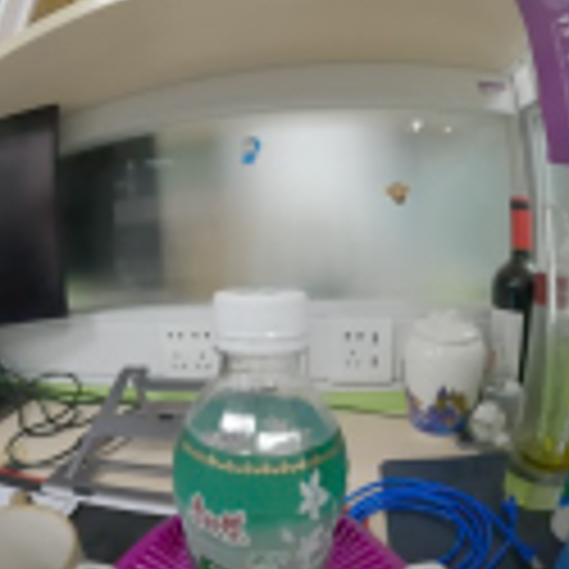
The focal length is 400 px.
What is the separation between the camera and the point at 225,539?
91 millimetres

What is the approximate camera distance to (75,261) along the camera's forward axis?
0.57 metres

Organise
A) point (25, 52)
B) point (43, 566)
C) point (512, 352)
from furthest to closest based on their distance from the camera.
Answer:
point (512, 352), point (25, 52), point (43, 566)

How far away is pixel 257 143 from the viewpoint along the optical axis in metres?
0.52

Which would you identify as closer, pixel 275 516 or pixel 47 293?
pixel 275 516

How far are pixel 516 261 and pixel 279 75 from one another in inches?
14.95

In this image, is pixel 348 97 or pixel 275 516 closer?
pixel 275 516

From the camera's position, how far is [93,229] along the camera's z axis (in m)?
0.56

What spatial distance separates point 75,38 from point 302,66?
29.0 cm

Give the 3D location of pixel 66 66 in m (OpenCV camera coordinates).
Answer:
(-0.243, -0.270, 0.359)

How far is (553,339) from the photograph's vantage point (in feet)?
1.00

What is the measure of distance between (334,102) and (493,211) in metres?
0.26

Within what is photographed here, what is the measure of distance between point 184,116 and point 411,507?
548 mm

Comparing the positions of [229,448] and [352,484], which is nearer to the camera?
[229,448]

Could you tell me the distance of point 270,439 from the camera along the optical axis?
9.7 cm

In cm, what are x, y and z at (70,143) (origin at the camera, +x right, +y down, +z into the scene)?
(-32.9, -23.8, 53.8)

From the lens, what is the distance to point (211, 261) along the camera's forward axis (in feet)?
1.80

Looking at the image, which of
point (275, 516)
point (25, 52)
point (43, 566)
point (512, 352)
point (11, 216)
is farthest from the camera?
point (11, 216)

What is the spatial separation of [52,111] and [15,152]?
0.258ft

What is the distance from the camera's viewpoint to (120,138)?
534 millimetres

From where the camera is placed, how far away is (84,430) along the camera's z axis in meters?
0.47

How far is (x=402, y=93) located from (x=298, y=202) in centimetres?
21.3

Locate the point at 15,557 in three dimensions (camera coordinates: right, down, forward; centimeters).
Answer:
(-17.9, 17.4, 17.0)
